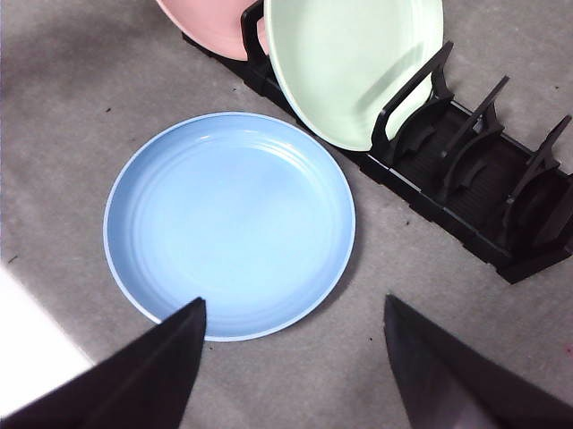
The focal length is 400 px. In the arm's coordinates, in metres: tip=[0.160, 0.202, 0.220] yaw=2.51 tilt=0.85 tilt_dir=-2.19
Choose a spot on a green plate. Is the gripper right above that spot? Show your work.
Green plate: at (349, 63)
Spot straight below the gripper: (296, 378)
Gap right in the image ≈ 0.047 m
Gap up in the image ≈ 0.255 m
Image right, in the arm's axes = (cos(yaw), sin(yaw)) = (cos(2.51), sin(2.51)) = (-0.807, 0.590)
Image up, in the arm's axes = (-sin(yaw), cos(yaw)) = (-0.590, -0.807)
Move = gap right × image right + gap up × image up = 0.047 × (-0.807, 0.590) + 0.255 × (-0.590, -0.807) = (-0.188, -0.178) m
New position = tip + move = (0.160, 0.202) + (-0.188, -0.178) = (-0.028, 0.024) m
Length of the move = √((-0.188)² + (-0.178)²) = 0.259 m
Lined up (within 0.02 m)? 0.259 ≥ 0.02, so no
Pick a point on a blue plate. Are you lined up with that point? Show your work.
Blue plate: at (228, 224)
Spot straight below the gripper: (296, 378)
Gap right in the image ≈ -0.058 m
Gap up in the image ≈ 0.120 m
Image right, in the arm's axes = (cos(yaw), sin(yaw)) = (cos(2.51), sin(2.51)) = (-0.807, 0.590)
Image up, in the arm's axes = (-sin(yaw), cos(yaw)) = (-0.590, -0.807)
Move = gap right × image right + gap up × image up = -0.058 × (-0.807, 0.590) + 0.120 × (-0.590, -0.807) = (-0.024, -0.131) m
New position = tip + move = (0.160, 0.202) + (-0.024, -0.131) = (0.136, 0.071) m
Length of the move = √((-0.024)² + (-0.131)²) = 0.133 m
Lined up (within 0.02 m)? 0.133 ≥ 0.02, so no
